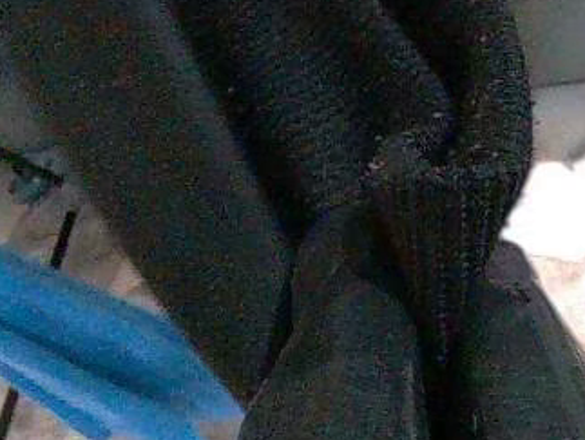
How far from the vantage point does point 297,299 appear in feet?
0.237

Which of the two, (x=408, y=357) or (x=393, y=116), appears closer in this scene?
(x=408, y=357)

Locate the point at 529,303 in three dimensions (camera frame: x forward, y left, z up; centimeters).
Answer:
(6.6, -2.2, -0.8)

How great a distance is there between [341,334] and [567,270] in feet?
2.751

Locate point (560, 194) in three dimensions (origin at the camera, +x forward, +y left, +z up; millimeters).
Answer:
(898, -342, 33)

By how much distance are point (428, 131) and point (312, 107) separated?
0.089 feet

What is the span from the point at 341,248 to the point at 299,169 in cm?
3.0

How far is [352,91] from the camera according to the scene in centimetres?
10.2

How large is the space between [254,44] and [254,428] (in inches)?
2.60

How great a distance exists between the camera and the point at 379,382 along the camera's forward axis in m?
0.061

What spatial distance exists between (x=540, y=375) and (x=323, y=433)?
0.019 meters

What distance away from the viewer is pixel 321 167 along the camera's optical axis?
10.0 centimetres

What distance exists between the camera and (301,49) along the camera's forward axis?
0.107 m

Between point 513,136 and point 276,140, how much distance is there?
0.038 metres

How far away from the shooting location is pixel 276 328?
0.295ft

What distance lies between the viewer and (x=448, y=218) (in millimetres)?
66

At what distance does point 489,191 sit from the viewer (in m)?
0.067

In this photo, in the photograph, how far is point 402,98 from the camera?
9.6cm

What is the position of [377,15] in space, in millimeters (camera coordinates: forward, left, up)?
(102, -12, 29)
